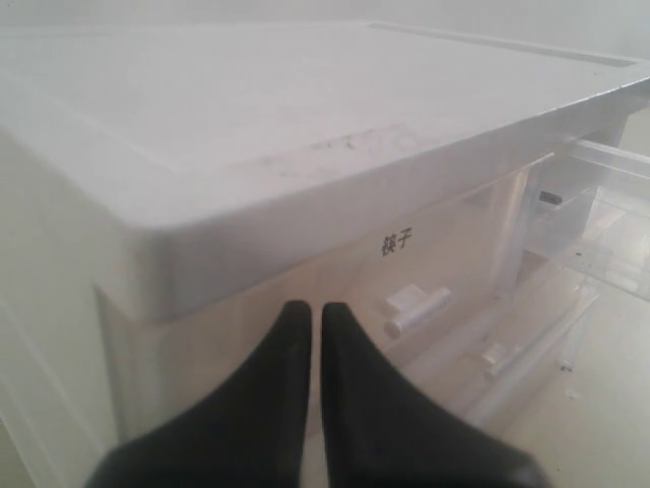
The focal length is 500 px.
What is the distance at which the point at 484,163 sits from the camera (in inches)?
5.64

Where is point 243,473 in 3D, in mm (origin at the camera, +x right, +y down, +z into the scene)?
(-8, 26, 52)

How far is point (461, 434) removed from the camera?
0.063 meters

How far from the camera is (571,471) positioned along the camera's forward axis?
11.88 inches

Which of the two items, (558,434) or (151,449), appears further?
(558,434)

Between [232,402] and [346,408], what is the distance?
0.017 metres

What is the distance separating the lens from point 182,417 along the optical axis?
6.6 cm

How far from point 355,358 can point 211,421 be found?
2.9 cm

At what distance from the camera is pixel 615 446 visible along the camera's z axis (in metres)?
0.318

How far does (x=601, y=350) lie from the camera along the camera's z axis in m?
0.399

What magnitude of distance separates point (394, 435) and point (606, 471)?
0.314 meters

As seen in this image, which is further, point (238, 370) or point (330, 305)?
point (330, 305)

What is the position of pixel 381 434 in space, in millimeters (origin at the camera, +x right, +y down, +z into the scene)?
(7, 27, 63)

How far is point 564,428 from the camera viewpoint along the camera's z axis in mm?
330

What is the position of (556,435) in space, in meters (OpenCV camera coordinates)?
(0.150, 0.138, 0.325)

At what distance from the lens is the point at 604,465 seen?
30.6 centimetres

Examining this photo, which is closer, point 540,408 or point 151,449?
point 151,449

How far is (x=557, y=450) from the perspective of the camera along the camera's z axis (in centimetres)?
31.5

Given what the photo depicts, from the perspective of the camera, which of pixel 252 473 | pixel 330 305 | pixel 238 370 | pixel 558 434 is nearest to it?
pixel 252 473

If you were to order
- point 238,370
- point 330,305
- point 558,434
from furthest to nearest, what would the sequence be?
point 558,434 > point 330,305 > point 238,370

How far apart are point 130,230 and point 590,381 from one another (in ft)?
1.271

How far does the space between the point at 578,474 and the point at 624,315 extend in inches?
7.48

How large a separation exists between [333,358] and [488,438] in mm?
33
